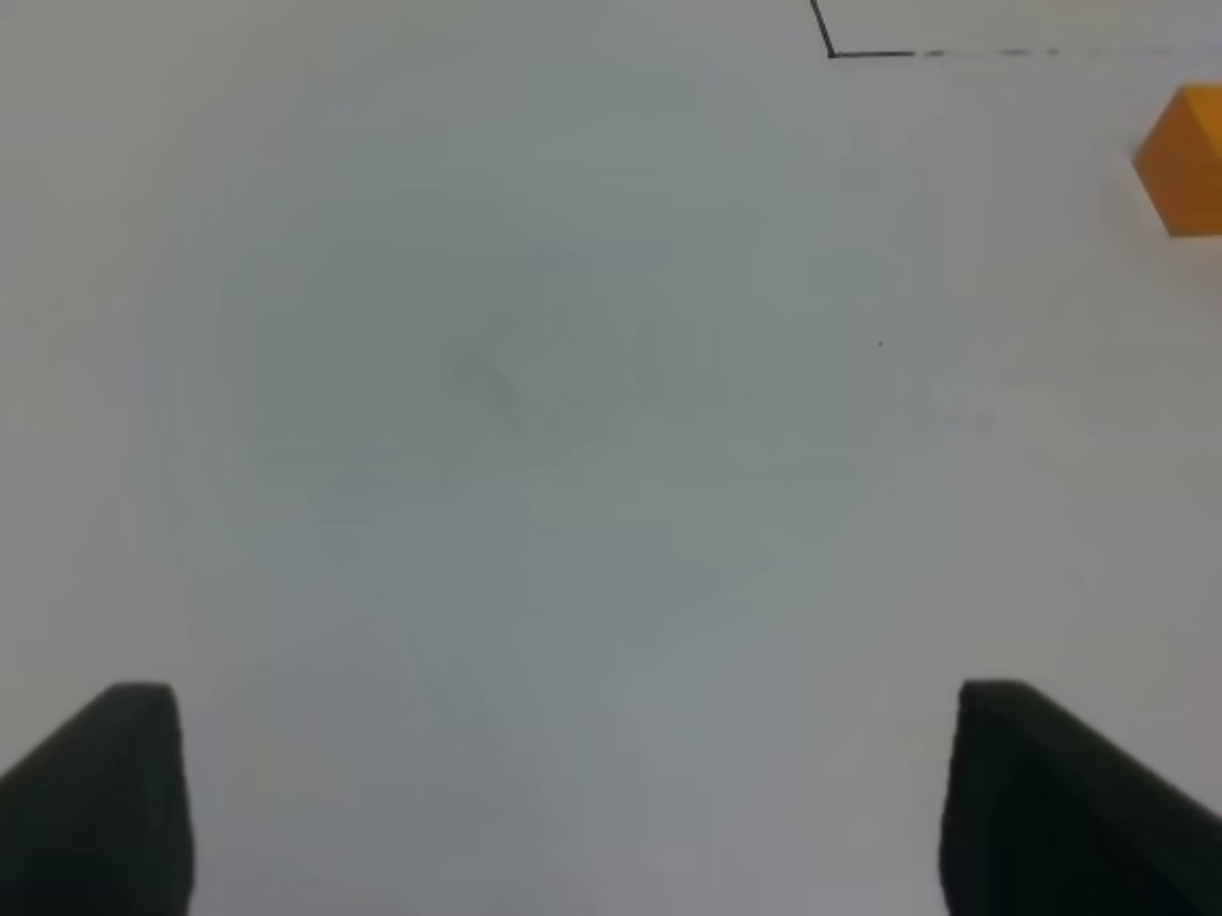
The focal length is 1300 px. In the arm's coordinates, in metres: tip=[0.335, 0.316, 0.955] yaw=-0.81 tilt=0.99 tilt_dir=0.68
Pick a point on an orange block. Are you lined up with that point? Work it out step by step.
Orange block: at (1182, 156)
Going straight down, the gripper lands: below the image
Offset right in the image ≈ 0.249 m
Offset up in the image ≈ 0.286 m
Image right, in the arm's axes = (cos(yaw), sin(yaw)) = (cos(-0.81), sin(-0.81)) = (0.689, -0.724)
Image up, in the arm's axes = (-sin(yaw), cos(yaw)) = (0.724, 0.689)
Move = offset right · image right + offset up · image up = 0.249 · (0.689, -0.724) + 0.286 · (0.724, 0.689) = (0.379, 0.017) m
Target = tip + move = (0.335, 0.316) + (0.379, 0.017) = (0.714, 0.333) m
Distance to move = √(0.379² + 0.017²) = 0.379 m
Lined up (within 0.02 m)? 0.379 ≥ 0.02, so no
